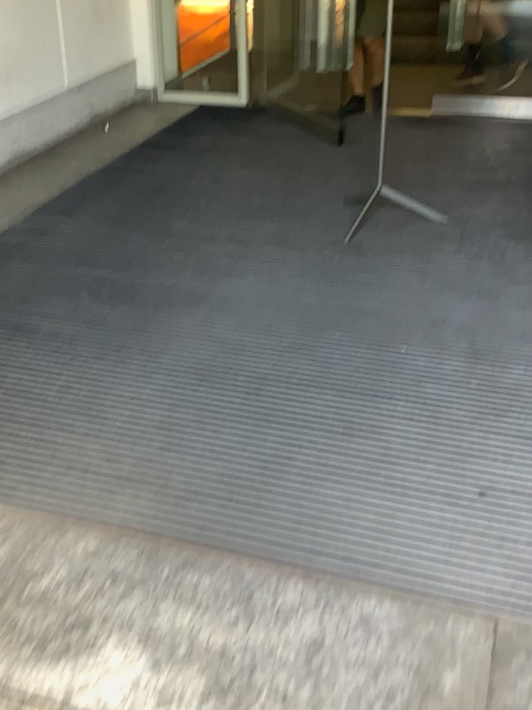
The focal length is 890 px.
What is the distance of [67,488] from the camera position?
7.52 feet

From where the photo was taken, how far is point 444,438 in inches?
99.1

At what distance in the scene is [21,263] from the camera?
3.57 metres

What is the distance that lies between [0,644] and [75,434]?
0.76m

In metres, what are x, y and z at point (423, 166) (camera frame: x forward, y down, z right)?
(4.59, -0.98, 0.82)

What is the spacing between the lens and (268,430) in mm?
2547

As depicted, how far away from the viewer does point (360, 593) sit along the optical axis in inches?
78.0

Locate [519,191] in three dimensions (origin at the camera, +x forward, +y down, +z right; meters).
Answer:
(4.27, -0.78, 1.21)

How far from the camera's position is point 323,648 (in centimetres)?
185

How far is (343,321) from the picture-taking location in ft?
10.2

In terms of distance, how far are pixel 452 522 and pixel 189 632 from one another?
0.70 m

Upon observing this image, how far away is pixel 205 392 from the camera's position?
2720mm

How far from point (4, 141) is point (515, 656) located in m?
3.77

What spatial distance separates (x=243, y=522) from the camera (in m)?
2.18

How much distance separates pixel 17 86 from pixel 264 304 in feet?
7.68

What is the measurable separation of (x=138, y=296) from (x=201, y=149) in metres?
1.84

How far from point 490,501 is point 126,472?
93cm

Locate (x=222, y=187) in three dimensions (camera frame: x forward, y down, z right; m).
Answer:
(4.35, -0.83, -0.21)
